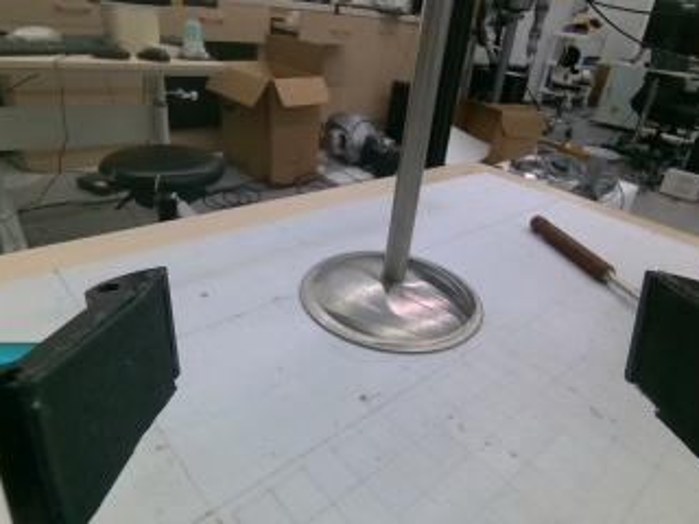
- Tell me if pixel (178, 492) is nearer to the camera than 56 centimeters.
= Yep.
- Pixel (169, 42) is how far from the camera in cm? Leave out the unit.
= 180
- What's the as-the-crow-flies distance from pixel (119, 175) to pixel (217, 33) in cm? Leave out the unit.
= 161
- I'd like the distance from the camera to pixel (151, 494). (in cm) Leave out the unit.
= 22
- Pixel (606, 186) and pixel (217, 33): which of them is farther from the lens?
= pixel (217, 33)
